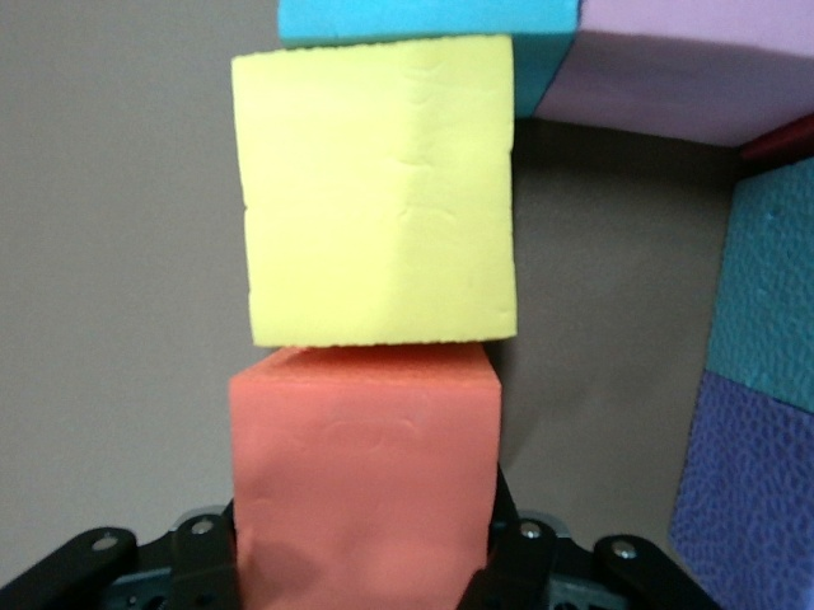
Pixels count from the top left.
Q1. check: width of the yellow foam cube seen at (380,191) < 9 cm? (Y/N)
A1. Y.

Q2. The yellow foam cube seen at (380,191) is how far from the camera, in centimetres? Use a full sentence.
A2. From where the picture was taken, the yellow foam cube seen at (380,191) is about 10.3 cm away.

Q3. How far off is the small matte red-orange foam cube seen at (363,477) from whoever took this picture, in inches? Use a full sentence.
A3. The z-distance from the camera to the small matte red-orange foam cube seen at (363,477) is 4.2 in.

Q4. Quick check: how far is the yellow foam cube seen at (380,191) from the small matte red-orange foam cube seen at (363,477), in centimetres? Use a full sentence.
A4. The small matte red-orange foam cube seen at (363,477) lies at a distance from the yellow foam cube seen at (380,191) of about 6.1 cm.

